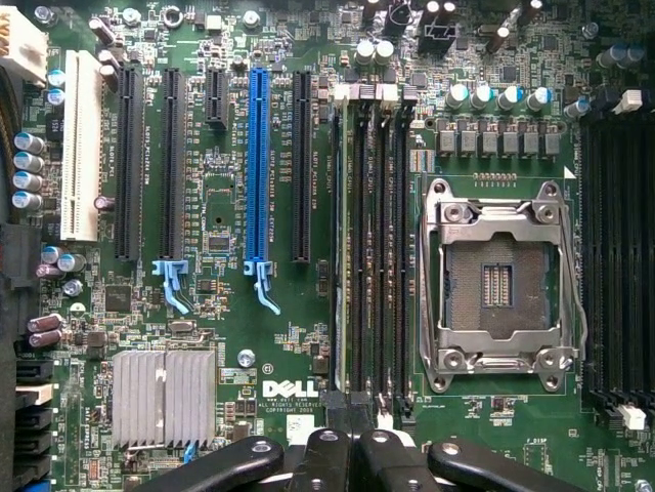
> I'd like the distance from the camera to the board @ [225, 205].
It's 20 cm away.
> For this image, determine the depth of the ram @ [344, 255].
It's about 19 cm away.
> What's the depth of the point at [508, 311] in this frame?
Close to 20 cm.
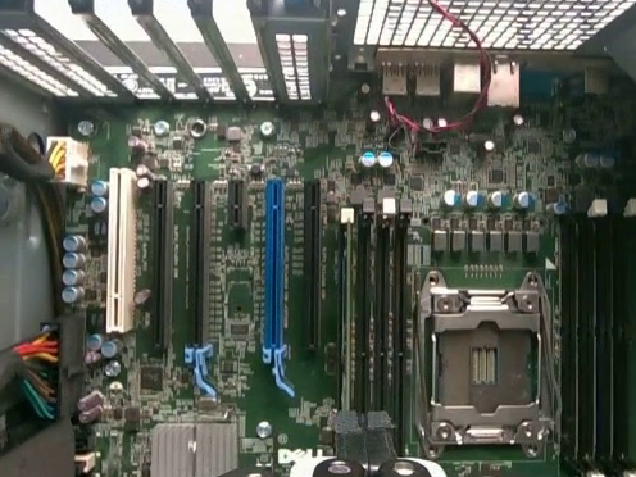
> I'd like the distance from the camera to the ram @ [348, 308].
It's 28 cm away.
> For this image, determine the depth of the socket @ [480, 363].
It's about 28 cm away.
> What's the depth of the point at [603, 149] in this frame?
Close to 28 cm.
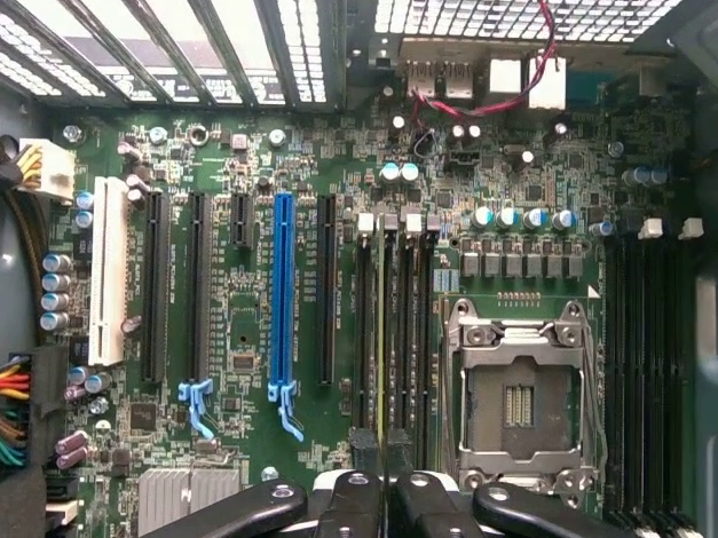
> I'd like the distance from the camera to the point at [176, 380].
It's 22 cm away.
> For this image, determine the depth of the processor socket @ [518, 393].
It's about 22 cm away.
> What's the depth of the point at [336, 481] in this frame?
Close to 10 cm.
